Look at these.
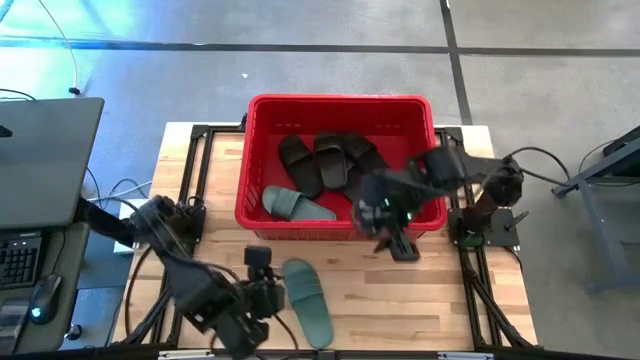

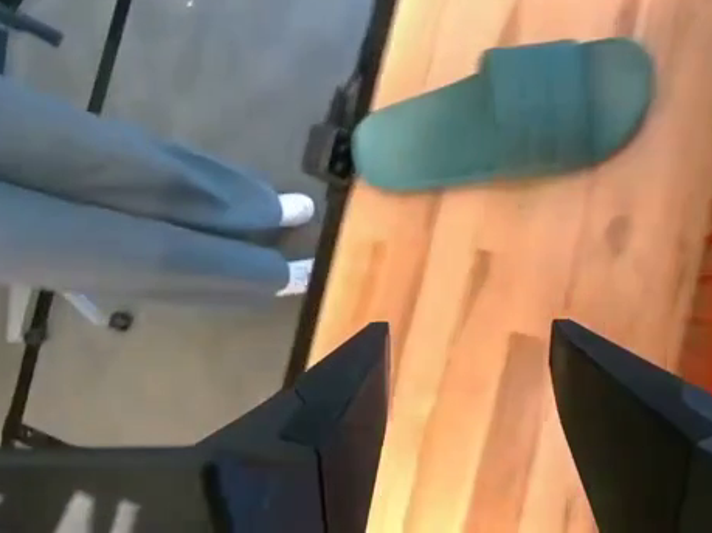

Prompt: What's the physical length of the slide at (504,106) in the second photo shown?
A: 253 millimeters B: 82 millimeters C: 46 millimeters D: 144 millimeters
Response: A

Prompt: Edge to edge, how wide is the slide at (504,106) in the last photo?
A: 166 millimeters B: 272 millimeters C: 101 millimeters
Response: C

